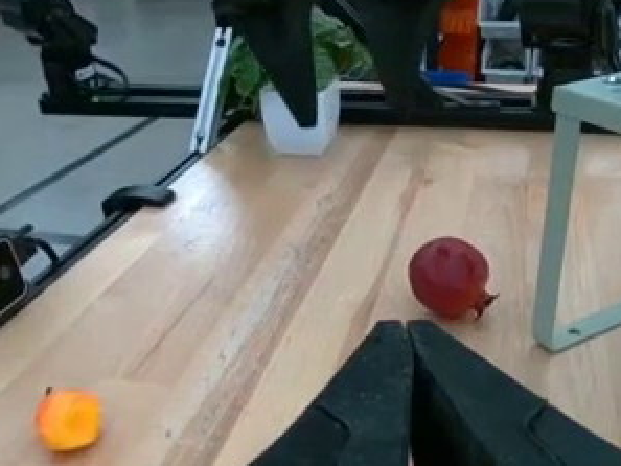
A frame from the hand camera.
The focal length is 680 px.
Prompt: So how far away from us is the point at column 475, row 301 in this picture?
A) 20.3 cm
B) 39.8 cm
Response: B

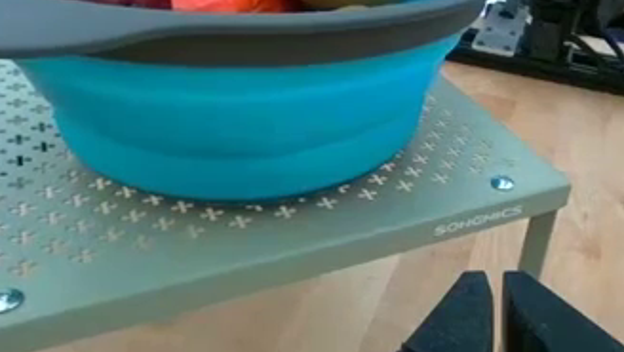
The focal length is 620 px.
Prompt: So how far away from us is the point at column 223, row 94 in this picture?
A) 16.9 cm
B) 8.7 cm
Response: A

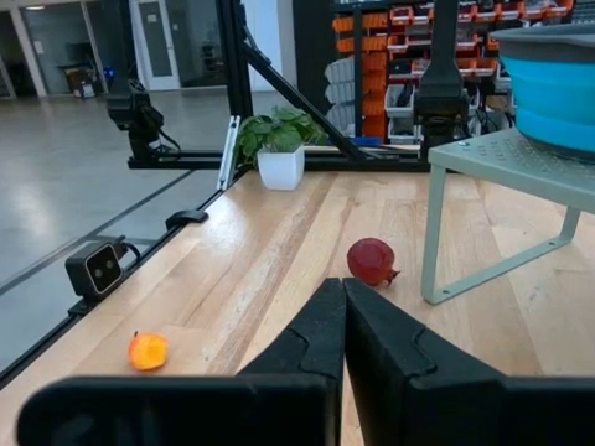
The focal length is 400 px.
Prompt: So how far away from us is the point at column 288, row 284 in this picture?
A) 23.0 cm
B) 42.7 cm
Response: B

